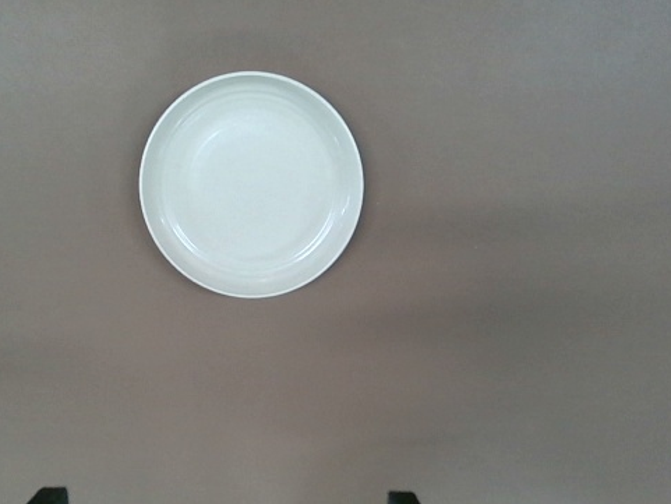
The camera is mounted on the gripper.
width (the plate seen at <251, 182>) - 19.8 cm
